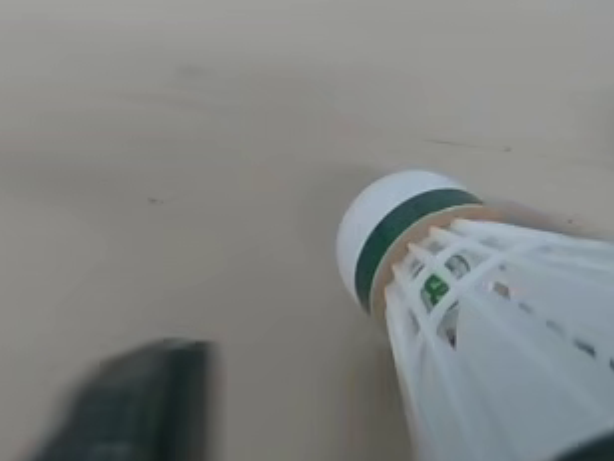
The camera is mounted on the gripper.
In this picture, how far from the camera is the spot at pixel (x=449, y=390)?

Somewhere near 9.7 cm.

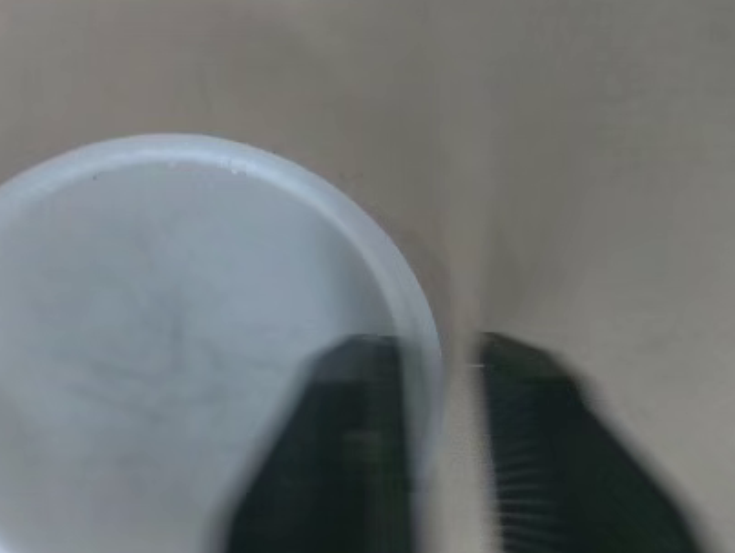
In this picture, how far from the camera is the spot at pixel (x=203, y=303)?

Somewhere near 9.6 cm.

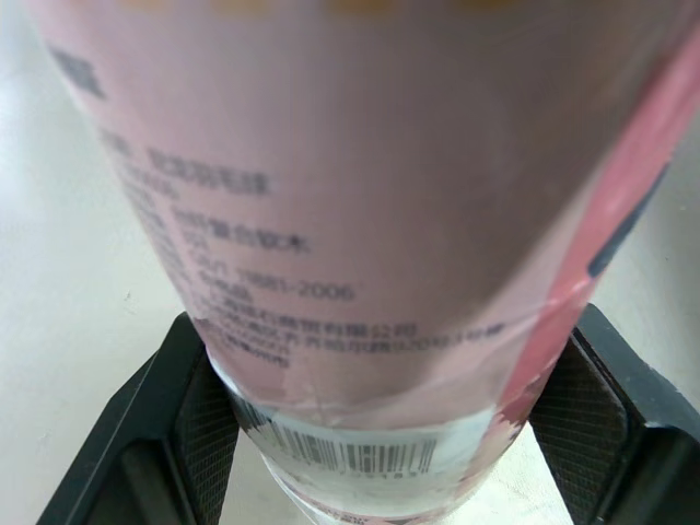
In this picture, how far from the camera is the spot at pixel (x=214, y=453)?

Somewhere near 6.9 cm.

